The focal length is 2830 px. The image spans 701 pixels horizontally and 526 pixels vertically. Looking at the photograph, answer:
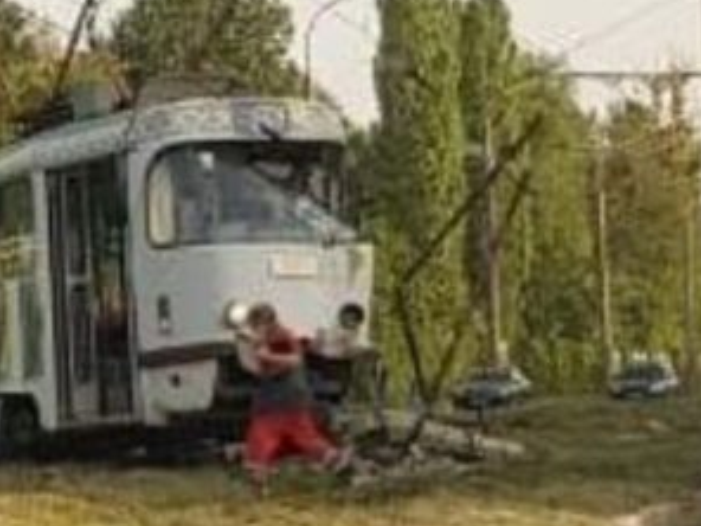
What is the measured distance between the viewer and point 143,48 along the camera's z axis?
68.2 m

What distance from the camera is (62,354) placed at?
79.1 ft

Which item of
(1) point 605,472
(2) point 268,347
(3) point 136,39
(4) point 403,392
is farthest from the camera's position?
(3) point 136,39

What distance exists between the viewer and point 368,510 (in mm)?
20021

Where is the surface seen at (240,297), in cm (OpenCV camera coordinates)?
(-91, 28, 2325)

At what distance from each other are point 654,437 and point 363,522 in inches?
658

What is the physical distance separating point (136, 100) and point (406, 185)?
46.2 m

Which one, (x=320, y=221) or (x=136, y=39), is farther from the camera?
(x=136, y=39)

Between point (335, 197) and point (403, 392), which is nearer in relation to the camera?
point (335, 197)

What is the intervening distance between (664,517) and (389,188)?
48.7m

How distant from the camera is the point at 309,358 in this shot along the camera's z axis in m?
23.9

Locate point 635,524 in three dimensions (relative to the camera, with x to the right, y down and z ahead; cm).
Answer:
(208, 191, 2060)

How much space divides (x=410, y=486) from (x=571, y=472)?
3631 millimetres

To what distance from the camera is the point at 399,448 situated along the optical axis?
24.8 m

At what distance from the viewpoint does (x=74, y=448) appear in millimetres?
24942

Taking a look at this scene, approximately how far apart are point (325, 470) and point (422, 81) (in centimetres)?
4942

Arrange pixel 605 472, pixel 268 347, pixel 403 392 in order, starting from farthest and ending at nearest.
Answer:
pixel 403 392, pixel 605 472, pixel 268 347

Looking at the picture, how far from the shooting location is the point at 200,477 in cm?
2205

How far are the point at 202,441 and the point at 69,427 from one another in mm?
1142

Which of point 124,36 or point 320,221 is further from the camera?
point 124,36

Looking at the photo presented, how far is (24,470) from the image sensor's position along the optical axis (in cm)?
2314

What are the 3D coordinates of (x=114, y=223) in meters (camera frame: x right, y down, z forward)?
(-1.97, -0.33, 23.66)

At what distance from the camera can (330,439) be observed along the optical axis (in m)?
23.2
